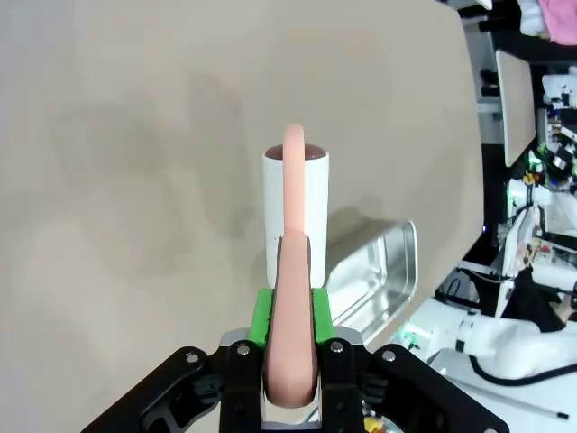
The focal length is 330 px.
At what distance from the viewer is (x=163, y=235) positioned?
0.267 meters

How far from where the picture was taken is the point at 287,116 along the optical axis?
0.336 m

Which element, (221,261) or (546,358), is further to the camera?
(546,358)

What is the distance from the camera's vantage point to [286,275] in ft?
0.468

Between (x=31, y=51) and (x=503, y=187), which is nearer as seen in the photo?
(x=31, y=51)

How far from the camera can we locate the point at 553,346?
532 mm

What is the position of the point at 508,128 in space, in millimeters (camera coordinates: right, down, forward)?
(1142, -480, 1377)

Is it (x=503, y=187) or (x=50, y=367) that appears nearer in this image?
(x=50, y=367)

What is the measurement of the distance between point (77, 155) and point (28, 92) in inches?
2.67

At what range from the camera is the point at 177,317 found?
282mm

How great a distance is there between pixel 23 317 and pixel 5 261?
0.154 ft

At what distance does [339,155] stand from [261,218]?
5.26 inches

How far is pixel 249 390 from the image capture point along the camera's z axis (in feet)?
0.285

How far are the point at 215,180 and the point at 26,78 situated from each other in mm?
192

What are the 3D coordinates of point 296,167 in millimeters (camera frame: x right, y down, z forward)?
(4, -29, 174)

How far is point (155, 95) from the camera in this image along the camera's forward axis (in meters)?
0.246

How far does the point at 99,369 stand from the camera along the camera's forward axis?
23.5 centimetres
